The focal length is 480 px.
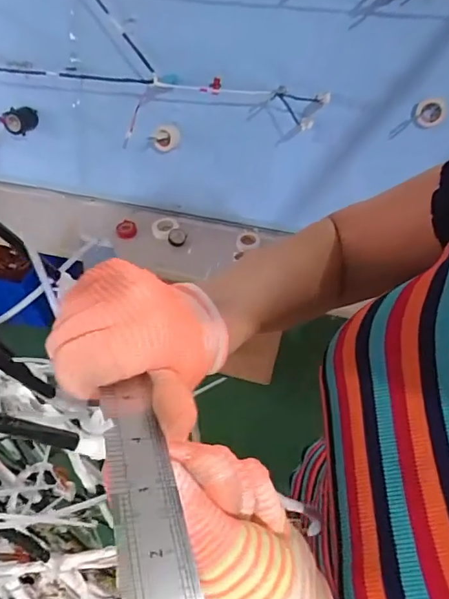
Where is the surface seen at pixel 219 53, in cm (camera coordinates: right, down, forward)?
(-1.2, -56.5, 110.1)

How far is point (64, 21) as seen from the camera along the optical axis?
1.220m

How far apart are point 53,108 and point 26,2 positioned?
253 millimetres

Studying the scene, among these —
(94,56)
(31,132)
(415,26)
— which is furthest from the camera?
(31,132)

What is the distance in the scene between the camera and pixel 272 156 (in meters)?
1.152

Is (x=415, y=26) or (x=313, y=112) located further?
(x=313, y=112)

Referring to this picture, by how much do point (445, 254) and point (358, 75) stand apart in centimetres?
84.2

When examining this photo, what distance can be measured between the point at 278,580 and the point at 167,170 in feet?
3.791

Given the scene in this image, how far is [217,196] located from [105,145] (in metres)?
0.374

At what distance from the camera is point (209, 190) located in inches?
48.68

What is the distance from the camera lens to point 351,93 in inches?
39.93

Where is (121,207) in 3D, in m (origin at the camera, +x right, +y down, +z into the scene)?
(-0.299, -0.266, 1.380)

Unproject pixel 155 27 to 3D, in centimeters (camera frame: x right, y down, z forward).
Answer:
(-16.3, -63.9, 112.7)

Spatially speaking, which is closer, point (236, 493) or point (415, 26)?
point (236, 493)

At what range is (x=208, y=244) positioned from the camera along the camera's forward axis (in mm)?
1268

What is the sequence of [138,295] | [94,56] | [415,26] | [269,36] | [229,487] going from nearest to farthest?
[229,487], [138,295], [415,26], [269,36], [94,56]

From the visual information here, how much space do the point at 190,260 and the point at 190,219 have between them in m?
0.144

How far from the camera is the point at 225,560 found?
18.5cm

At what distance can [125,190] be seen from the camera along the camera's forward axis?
1329 mm

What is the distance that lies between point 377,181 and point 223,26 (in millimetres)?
489

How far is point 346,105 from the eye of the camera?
3.412ft

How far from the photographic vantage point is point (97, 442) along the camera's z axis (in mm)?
196

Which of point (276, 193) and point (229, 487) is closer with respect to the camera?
point (229, 487)
